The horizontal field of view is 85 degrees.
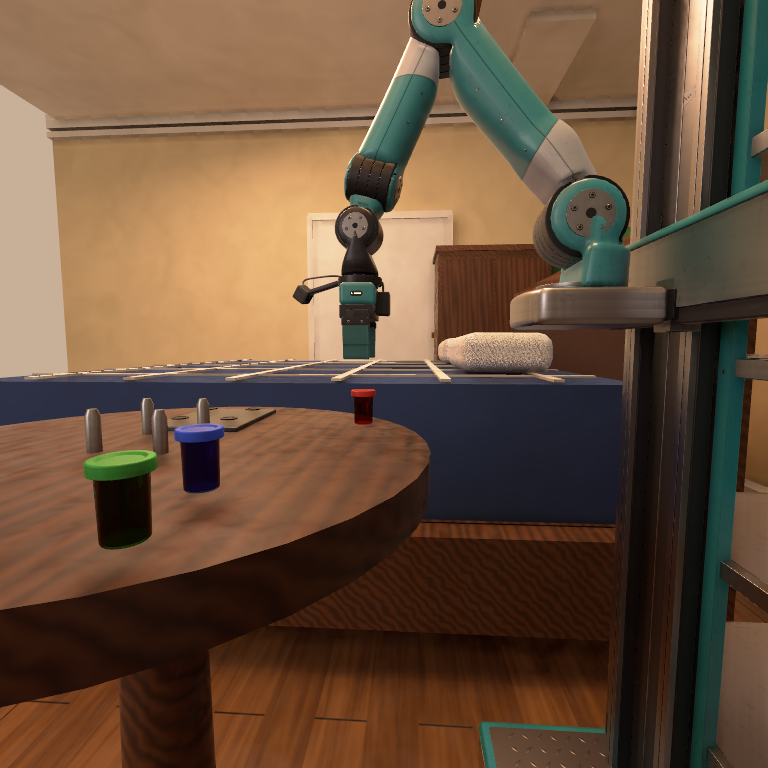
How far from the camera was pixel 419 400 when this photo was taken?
1198mm

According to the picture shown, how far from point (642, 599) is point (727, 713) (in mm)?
165

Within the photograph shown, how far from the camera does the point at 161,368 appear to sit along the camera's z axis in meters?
1.82

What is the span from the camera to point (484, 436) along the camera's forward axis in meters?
1.20

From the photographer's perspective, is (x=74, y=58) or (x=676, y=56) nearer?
(x=676, y=56)

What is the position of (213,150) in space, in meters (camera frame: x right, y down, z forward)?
(-1.562, -2.140, 3.829)

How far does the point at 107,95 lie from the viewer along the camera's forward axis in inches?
136.51

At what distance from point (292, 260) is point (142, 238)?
57.22 inches

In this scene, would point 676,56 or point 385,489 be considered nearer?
point 385,489

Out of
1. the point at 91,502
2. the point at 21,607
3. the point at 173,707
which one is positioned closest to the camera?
the point at 21,607

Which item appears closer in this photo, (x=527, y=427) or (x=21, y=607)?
(x=21, y=607)

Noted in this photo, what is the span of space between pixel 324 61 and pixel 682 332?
348.6 cm

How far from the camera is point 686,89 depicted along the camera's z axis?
1.992 ft

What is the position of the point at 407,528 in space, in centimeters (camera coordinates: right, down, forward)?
(2.2, 13.3, 38.6)

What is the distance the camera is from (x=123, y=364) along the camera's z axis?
407.1 centimetres

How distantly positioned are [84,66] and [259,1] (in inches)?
62.55

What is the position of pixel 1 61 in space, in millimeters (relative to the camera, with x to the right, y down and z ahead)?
(-2795, -2356, 3053)

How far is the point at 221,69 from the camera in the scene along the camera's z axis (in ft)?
10.31

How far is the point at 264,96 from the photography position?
11.424 ft

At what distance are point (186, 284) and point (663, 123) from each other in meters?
4.07

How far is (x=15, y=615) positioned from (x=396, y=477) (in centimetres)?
27.9

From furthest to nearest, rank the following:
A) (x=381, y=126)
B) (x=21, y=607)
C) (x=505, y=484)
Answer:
(x=505, y=484)
(x=381, y=126)
(x=21, y=607)

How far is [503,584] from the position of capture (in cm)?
111.2
